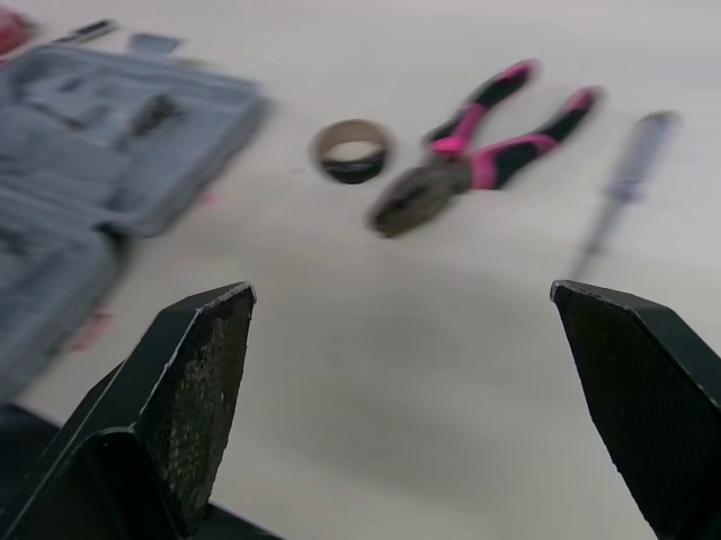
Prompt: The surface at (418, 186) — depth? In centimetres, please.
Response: 21.1 centimetres

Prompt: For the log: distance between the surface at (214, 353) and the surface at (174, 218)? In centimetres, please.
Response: 16.9 centimetres

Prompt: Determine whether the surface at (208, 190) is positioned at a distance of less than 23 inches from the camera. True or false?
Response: true

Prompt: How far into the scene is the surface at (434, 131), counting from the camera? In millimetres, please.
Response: 239 millimetres

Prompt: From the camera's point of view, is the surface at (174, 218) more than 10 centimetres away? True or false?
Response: true

